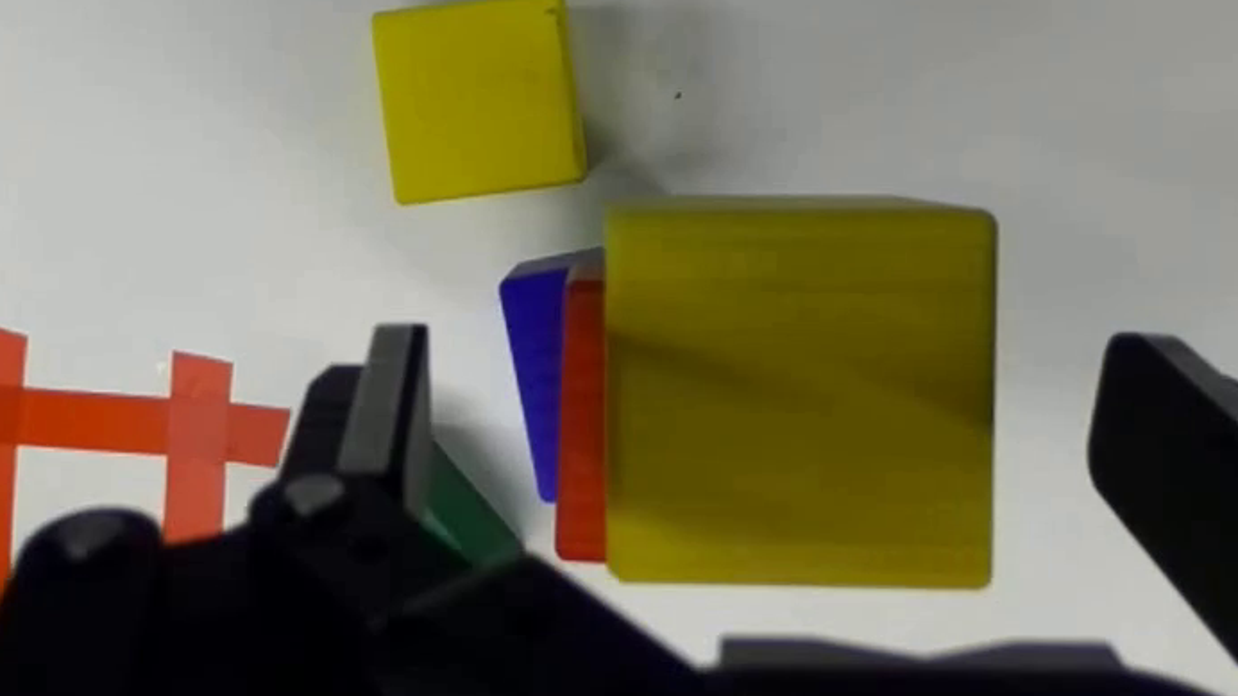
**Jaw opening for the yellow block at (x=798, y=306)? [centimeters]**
4.9

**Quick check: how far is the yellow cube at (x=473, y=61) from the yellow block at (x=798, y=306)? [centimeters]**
16.6

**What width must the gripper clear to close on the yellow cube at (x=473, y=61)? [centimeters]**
4.8

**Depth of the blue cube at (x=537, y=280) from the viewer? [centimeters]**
25.9

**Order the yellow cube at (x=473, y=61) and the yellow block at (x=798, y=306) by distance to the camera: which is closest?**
yellow block

